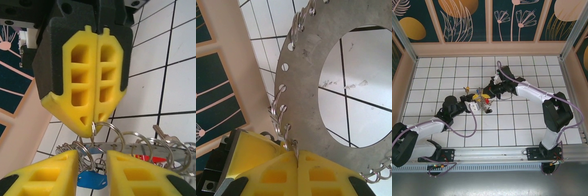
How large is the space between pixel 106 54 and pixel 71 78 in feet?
0.084

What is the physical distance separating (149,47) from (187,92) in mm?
162

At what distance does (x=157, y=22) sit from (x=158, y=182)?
41.7cm

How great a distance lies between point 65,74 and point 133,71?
0.298 meters

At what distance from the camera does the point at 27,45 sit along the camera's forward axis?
0.537 feet

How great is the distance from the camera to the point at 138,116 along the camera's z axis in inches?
11.21

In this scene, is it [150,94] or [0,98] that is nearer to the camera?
[150,94]

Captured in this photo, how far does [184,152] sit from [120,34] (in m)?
0.107

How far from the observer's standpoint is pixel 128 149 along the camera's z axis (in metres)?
0.113

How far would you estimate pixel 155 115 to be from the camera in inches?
10.33

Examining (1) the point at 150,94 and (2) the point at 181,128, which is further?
(1) the point at 150,94

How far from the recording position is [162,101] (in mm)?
266

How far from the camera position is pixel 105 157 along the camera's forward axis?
291mm

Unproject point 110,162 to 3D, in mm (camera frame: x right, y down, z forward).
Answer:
(6, 32, 80)

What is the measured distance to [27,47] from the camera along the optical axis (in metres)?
0.163

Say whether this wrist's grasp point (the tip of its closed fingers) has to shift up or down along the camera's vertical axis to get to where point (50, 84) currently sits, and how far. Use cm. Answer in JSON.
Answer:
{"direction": "up", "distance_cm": 4.1}

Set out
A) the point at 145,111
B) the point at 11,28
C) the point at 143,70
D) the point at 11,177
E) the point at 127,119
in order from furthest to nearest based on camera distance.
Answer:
the point at 11,28
the point at 143,70
the point at 127,119
the point at 145,111
the point at 11,177

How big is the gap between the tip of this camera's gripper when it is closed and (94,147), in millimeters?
15

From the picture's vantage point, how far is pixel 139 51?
385 millimetres

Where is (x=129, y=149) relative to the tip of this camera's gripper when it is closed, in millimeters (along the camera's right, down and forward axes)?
(25, 1, 20)

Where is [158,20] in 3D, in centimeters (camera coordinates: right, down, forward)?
(14.6, -18.9, 39.7)

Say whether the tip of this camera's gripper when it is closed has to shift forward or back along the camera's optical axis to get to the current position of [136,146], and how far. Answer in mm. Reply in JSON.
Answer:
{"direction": "forward", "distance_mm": 22}

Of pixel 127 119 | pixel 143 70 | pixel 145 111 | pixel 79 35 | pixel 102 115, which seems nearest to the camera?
pixel 79 35

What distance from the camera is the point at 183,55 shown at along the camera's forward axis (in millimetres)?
285

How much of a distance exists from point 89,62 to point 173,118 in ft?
0.632

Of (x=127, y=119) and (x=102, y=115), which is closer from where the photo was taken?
(x=102, y=115)

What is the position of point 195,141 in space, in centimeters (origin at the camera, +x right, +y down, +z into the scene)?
(11.9, 5.3, 20.1)
